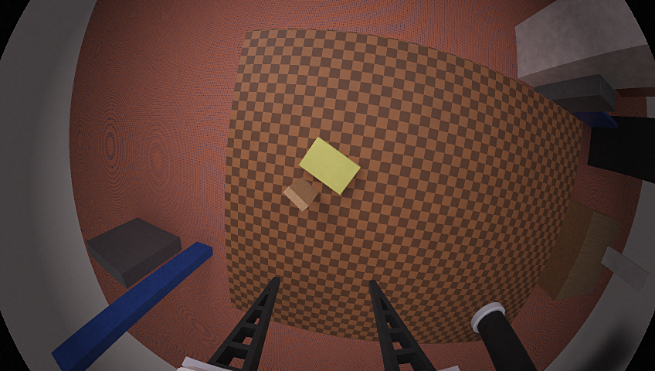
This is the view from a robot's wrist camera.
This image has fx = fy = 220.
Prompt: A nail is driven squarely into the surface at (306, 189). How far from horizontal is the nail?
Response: 0°.

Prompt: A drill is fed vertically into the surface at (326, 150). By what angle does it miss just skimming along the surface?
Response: 89°.

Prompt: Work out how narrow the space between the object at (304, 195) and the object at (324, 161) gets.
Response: 14 millimeters.

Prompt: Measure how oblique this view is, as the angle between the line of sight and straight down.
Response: 15°.

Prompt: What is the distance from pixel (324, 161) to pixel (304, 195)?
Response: 63 millimeters.

